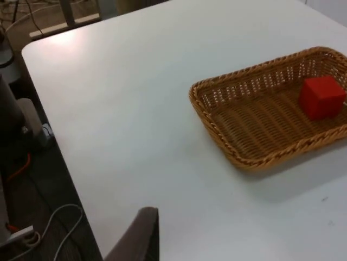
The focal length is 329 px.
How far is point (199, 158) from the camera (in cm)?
54.3
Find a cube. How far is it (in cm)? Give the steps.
Position in the image: (323, 97)
Opposite edges: (320, 77), (324, 117)
Span in the image = √((324 − 320)² + (117 − 77)²) = 40 px
Real span ≈ 6.7 cm
Depth = focal length × real span ÷ span in the image = 329 × 6.7 ÷ 40 = 55.1 cm
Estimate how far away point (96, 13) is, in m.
2.522
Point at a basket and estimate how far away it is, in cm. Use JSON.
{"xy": [255, 122], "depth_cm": 57.3}
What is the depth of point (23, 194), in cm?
147.6
